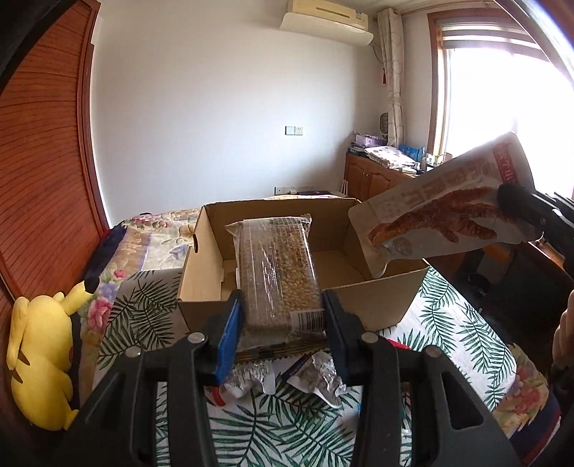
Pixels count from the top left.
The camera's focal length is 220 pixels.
Prompt: Distance from camera to the open cardboard box at (380,302) minus distance to the pouch at (441,201): what is it (m)? Reply in plain English.
Response: My estimate is 0.13 m.

Prompt: Compare the depth of the surface at (464,213) and the surface at (427,194); which is closer to the camera? Reply in plain English.
Response: It looks like the surface at (464,213) is nearer.

Prompt: Looking at this photo, what's the depth of the surface at (155,115) (m)? Reply in plain English.
Response: Around 1.44 m.

Prompt: Looking at this photo, what's the depth of the surface at (356,187) (m)? Reply in plain English.
Response: 2.10 m, roughly.

Prompt: What distance is the surface at (110,139) from the camera at (m)? Reply in plain English.
Response: 1.37 m.

Prompt: Please estimate how far the surface at (356,187) lies from the open cardboard box at (380,302). (in m) Reply in plain English.
Response: Estimated: 2.03 m.

